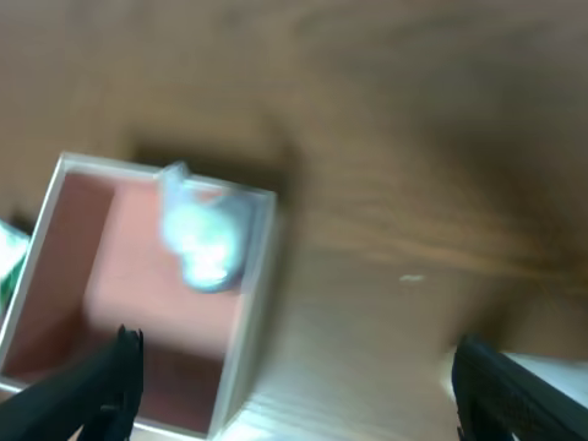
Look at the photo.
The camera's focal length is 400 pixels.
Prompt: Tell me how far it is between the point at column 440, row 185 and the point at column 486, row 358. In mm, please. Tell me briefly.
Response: Best guess: 344 mm.

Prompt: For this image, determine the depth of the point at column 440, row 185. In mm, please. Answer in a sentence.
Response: I'd estimate 400 mm.

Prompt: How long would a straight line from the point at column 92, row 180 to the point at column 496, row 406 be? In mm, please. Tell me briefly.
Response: Looks like 393 mm.

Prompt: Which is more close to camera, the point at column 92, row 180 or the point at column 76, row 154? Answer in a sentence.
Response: The point at column 92, row 180 is closer to the camera.

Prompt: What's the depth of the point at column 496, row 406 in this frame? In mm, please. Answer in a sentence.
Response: I'd estimate 74 mm.

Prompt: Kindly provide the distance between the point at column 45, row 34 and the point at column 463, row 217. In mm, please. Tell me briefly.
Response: Roughly 535 mm.

